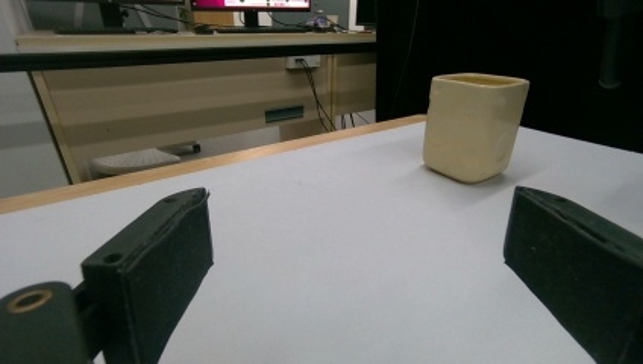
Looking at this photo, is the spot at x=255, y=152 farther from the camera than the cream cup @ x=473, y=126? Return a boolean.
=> True
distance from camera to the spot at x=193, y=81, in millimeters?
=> 1330 mm.
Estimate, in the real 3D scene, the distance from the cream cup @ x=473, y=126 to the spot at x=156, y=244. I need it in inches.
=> 13.4 in.
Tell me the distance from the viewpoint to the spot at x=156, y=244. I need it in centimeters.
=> 7.0 cm.
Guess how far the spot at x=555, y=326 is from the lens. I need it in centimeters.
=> 19.6 cm.
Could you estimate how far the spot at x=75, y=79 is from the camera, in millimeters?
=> 1121 mm.
